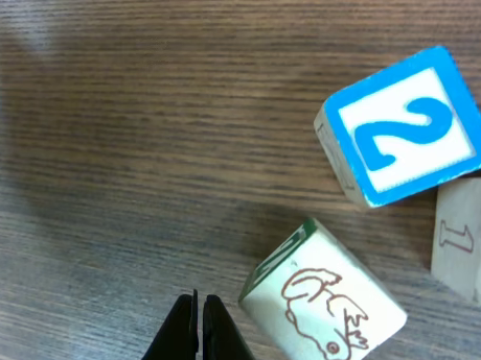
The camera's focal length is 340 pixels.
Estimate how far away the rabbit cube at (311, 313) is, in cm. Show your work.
Physical size ≈ 3.0 cm
Edge pixels: (278, 345), (363, 265)
Size in the image = sqrt((363 - 278)^2 + (345 - 265)^2) = 117 px
Depth = focal length * physical size / size in the image = 340 * 3.0 / 117 = 8.7 cm
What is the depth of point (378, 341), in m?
0.080
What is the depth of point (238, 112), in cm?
11.8
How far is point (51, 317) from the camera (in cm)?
14.0
